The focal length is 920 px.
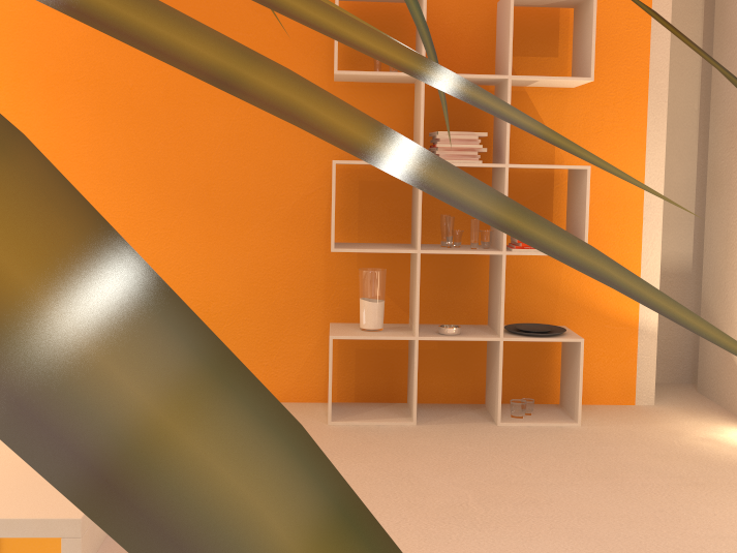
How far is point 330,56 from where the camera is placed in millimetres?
4449

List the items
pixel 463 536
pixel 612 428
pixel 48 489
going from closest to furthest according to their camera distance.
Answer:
pixel 48 489 < pixel 463 536 < pixel 612 428

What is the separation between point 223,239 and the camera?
4.54 meters

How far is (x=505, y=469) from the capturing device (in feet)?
12.0

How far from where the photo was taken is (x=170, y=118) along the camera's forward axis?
4.46 meters

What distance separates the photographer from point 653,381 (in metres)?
4.70

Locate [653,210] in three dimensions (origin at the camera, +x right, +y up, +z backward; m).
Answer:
(1.44, 0.33, -4.60)

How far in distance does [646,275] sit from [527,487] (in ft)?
5.36

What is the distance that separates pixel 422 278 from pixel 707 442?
1.52 metres

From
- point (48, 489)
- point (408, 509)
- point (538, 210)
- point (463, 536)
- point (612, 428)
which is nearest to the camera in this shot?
point (48, 489)

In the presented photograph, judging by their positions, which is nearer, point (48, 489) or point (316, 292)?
point (48, 489)

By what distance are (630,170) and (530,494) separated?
192 centimetres

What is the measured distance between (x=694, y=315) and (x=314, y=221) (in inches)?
169

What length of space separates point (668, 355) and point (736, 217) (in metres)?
1.01

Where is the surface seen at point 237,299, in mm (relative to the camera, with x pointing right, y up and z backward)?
(-651, -112, -4573)

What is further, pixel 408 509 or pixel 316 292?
pixel 316 292

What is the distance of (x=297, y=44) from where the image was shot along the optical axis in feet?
14.6

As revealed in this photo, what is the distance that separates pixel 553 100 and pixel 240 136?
5.12 ft

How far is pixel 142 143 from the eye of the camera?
4468 mm

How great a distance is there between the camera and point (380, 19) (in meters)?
4.44

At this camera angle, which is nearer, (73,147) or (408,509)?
(408,509)

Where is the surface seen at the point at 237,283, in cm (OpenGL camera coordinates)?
(-65, -3, -456)

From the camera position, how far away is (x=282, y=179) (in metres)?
4.51
